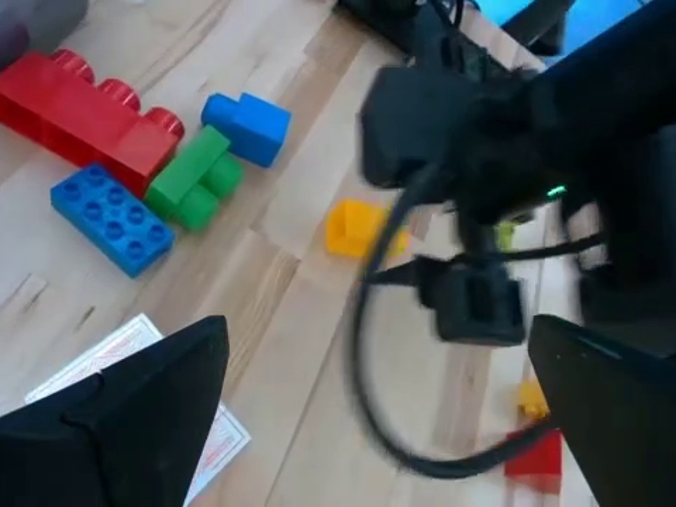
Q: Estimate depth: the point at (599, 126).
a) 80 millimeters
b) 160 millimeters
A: b
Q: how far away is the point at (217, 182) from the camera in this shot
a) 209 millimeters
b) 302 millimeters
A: b
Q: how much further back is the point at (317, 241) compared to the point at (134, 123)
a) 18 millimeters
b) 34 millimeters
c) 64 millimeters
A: c
